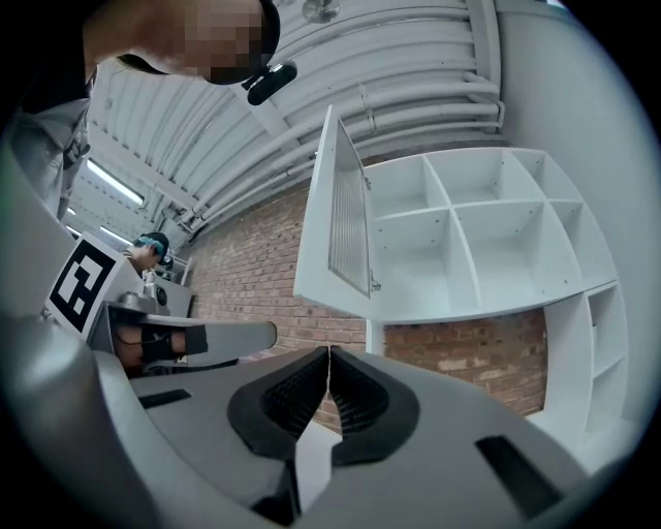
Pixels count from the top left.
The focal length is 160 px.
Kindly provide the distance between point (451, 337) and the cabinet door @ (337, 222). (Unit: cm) About 65.8 centimetres.
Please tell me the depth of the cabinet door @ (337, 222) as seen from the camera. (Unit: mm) Close to 258 millimetres.
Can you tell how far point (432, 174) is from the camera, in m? That's 0.490 metres.
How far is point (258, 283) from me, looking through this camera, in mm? Estimated at 1095 millimetres.
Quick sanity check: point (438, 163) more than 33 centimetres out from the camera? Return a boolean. true
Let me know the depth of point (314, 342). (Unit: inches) 29.5 inches, roughly.
